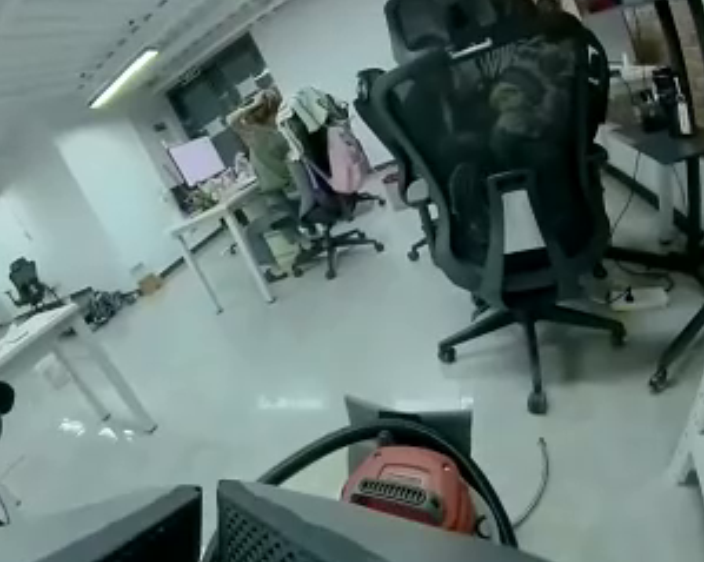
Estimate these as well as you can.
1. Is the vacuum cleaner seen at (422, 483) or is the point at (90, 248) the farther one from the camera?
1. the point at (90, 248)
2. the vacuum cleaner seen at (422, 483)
1. the point at (90, 248)
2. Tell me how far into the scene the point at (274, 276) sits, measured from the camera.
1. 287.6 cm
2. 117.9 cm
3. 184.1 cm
1. 287.6 cm
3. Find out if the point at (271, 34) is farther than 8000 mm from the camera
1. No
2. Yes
1. No
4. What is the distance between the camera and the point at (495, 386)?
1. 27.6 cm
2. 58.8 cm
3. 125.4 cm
3. 125.4 cm
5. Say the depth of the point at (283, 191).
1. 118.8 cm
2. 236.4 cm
2. 236.4 cm
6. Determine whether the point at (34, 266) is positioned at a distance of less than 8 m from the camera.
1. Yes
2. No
1. Yes
